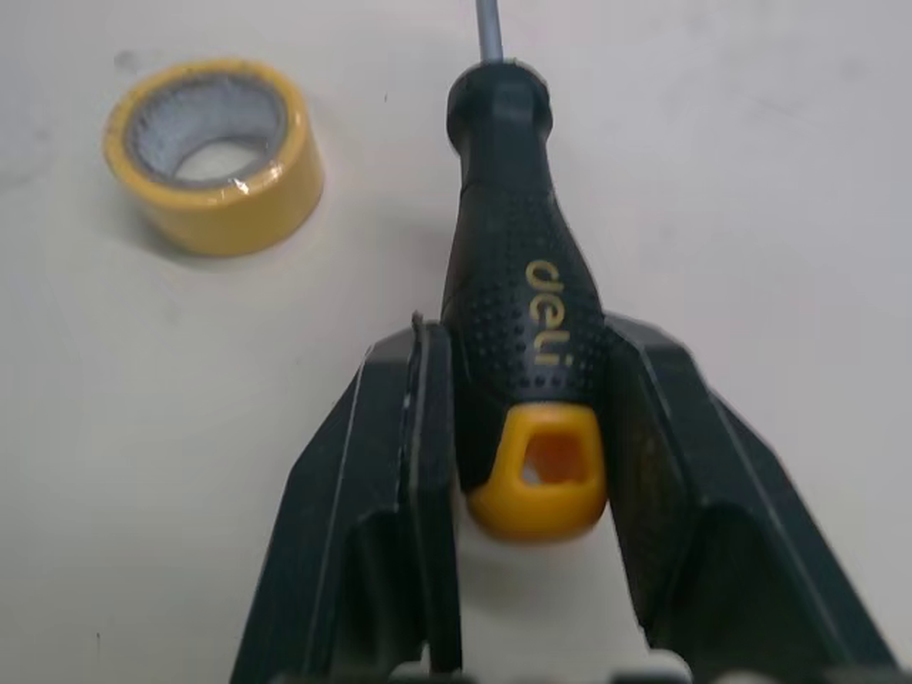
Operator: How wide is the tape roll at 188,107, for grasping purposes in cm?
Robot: Looks like 4.3 centimeters.
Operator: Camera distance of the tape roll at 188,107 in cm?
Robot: Close to 14.0 centimeters.
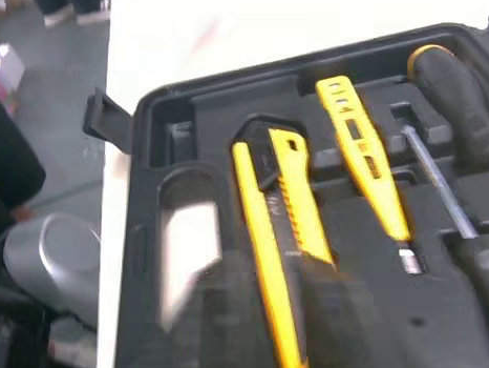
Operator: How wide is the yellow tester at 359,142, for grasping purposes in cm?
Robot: Looks like 1.7 centimeters.
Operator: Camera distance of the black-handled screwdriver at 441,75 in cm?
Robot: Close to 20.4 centimeters.
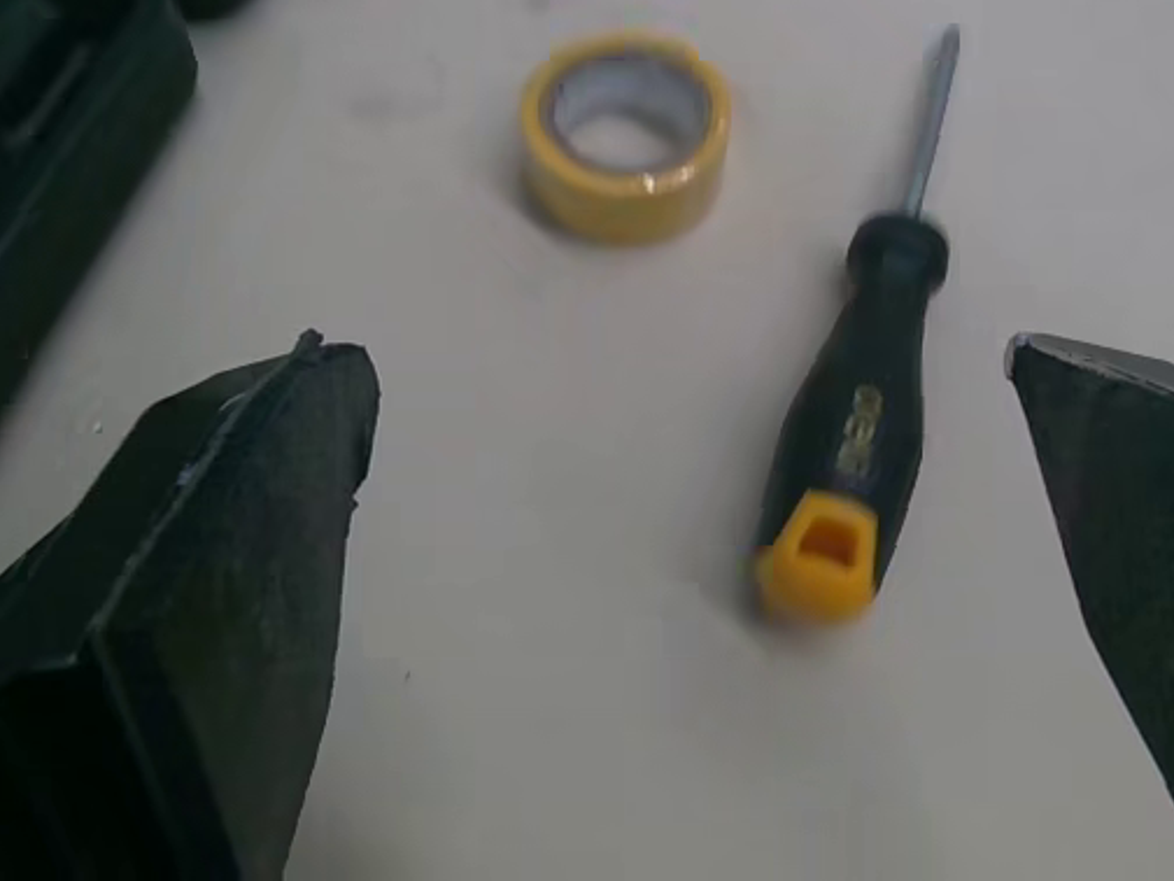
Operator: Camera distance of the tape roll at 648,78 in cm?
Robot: Close to 20.9 centimeters.
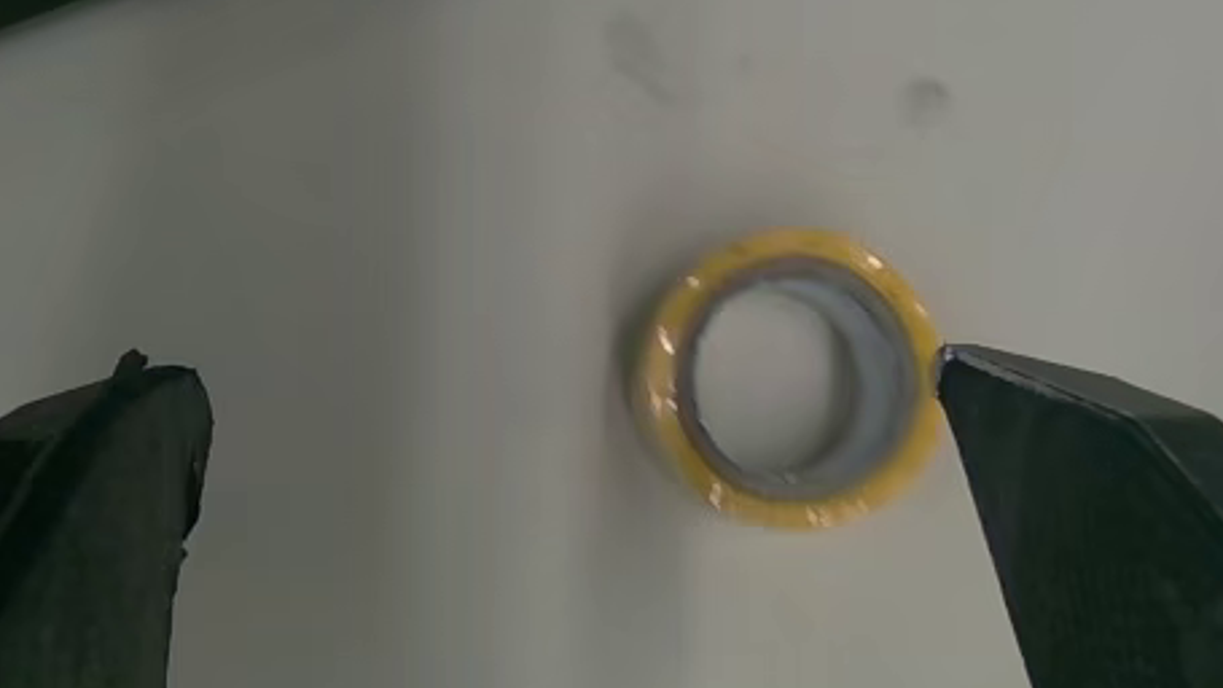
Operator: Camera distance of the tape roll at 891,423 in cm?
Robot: Close to 15.9 centimeters.
